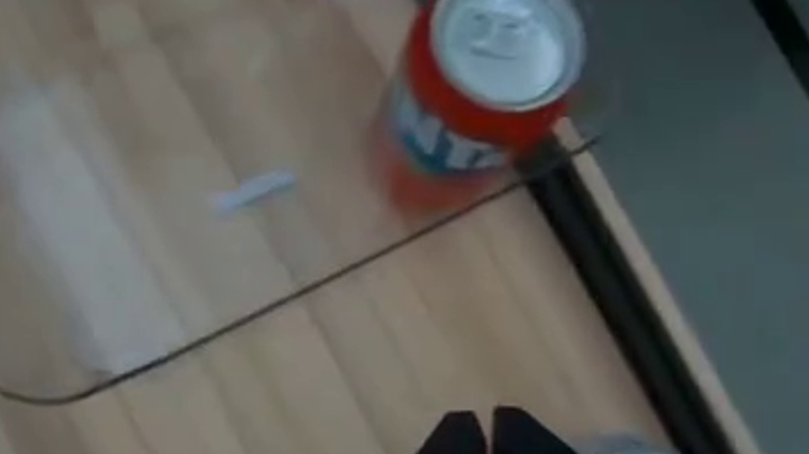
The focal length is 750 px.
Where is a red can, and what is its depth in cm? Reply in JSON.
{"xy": [491, 60], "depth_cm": 25.7}
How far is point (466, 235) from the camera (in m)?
0.379
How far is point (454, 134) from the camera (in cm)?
27.1
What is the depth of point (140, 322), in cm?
34.5
